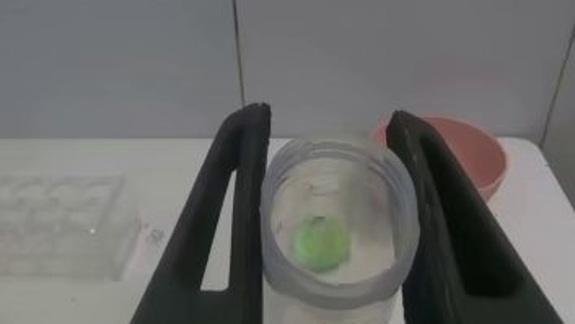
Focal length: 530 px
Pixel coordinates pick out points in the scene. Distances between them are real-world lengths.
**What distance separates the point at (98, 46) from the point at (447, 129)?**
~44.1 centimetres

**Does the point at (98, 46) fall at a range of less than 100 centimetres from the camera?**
yes

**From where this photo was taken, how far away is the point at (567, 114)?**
~68.4 centimetres

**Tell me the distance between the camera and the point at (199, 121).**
~72.4 centimetres

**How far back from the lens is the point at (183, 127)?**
~73.1 centimetres

